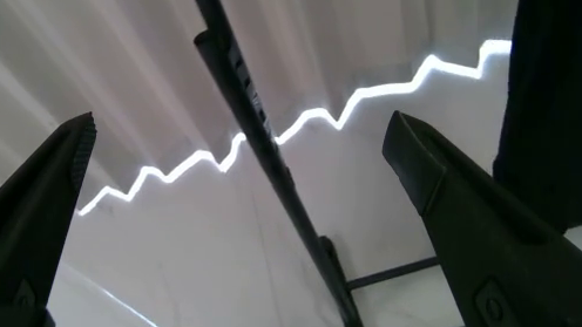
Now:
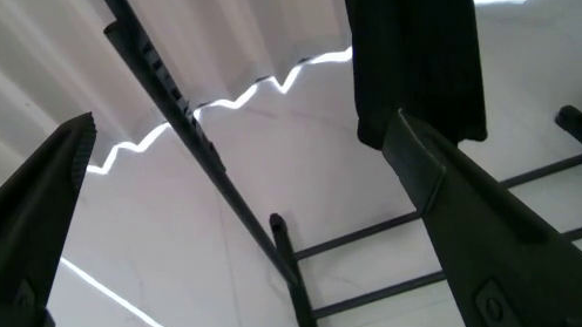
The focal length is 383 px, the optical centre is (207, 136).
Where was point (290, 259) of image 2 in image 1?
[344, 287]
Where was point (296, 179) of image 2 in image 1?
[344, 199]
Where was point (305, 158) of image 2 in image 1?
[353, 176]
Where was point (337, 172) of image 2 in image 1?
[390, 193]
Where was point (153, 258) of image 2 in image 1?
[188, 280]
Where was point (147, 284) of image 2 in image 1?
[183, 309]
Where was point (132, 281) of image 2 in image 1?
[165, 306]
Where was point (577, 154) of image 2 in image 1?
out of view
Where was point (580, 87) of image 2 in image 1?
out of view
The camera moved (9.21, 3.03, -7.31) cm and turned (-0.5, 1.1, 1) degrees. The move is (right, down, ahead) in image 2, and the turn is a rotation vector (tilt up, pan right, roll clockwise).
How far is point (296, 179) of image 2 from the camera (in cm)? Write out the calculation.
In image 1: (344, 199)
Lens distortion: small
Without the rotation = (344, 199) rotated by (0.5, -1.1, -1) degrees = (337, 193)
Disparity in x = 337 - 296 = 41 px
Pixels from centre = 337 - 207 = 130 px
Depth = (focal length * move right - pixels from centre * move ahead) / disparity = (383 * 9.21 - 130 * (-7.31)) / 41 = (3527.43 - (-950.3)) / 41 = 4477.73 / 41 = 109.2 cm
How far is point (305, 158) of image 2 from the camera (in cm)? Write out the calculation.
In image 1: (353, 176)
Lens distortion: small
Without the rotation = (353, 176) rotated by (0.5, -1.1, -1) degrees = (345, 170)
Disparity in x = 345 - 305 = 40 px
Pixels from centre = 345 - 207 = 138 px
Depth = (focal length * move right - pixels from centre * move ahead) / disparity = (383 * 9.21 - 138 * (-7.31)) / 40 = (3527.43 - (-1008.78)) / 40 = 4536.21 / 40 = 113.4 cm
